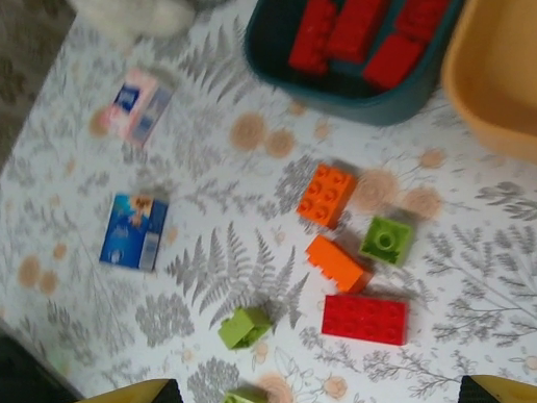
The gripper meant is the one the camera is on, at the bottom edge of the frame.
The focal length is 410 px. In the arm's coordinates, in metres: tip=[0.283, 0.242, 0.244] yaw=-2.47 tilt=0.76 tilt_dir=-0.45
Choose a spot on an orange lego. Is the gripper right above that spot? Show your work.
Orange lego: pixel (337, 267)
Spot straight below the gripper: (436, 355)
Error right in the image: about -0.064 m
Error up in the image: about 0.066 m
Image right, in the arm's axes = (cos(yaw), sin(yaw)) = (cos(-2.47), sin(-2.47)) = (-0.783, -0.622)
Image up, in the arm's axes = (-sin(yaw), cos(yaw)) = (0.622, -0.783)
Move = error right * image right + error up * image up = -0.064 * (-0.783, -0.622) + 0.066 * (0.622, -0.783) = (0.091, -0.012) m
Target = tip + move = (0.283, 0.242) + (0.091, -0.012) = (0.374, 0.230) m
Distance to move = sqrt(0.091^2 + (-0.012)^2) = 0.092 m
Lined up (within 0.02 m)? 0.092 >= 0.02, so no
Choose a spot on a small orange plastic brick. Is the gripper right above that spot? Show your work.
Small orange plastic brick: pixel (328, 194)
Spot straight below the gripper: (436, 355)
Error right in the image: about -0.074 m
Error up in the image: about 0.129 m
Image right, in the arm's axes = (cos(yaw), sin(yaw)) = (cos(-2.47), sin(-2.47)) = (-0.783, -0.622)
Image up, in the arm's axes = (-sin(yaw), cos(yaw)) = (0.622, -0.783)
Move = error right * image right + error up * image up = -0.074 * (-0.783, -0.622) + 0.129 * (0.622, -0.783) = (0.138, -0.055) m
Target = tip + move = (0.283, 0.242) + (0.138, -0.055) = (0.421, 0.187) m
Distance to move = sqrt(0.138^2 + (-0.055)^2) = 0.149 m
Lined up (within 0.02 m)? 0.149 >= 0.02, so no
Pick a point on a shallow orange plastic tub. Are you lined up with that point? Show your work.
Shallow orange plastic tub: pixel (527, 111)
Spot straight below the gripper: (436, 355)
Error right in the image: about 0.082 m
Error up in the image: about 0.177 m
Image right, in the arm's axes = (cos(yaw), sin(yaw)) = (cos(-2.47), sin(-2.47)) = (-0.783, -0.622)
Image up, in the arm's axes = (-sin(yaw), cos(yaw)) = (0.622, -0.783)
Move = error right * image right + error up * image up = 0.082 * (-0.783, -0.622) + 0.177 * (0.622, -0.783) = (0.046, -0.190) m
Target = tip + move = (0.283, 0.242) + (0.046, -0.190) = (0.329, 0.052) m
Distance to move = sqrt(0.046^2 + (-0.190)^2) = 0.195 m
Lined up (within 0.02 m)? 0.195 >= 0.02, so no
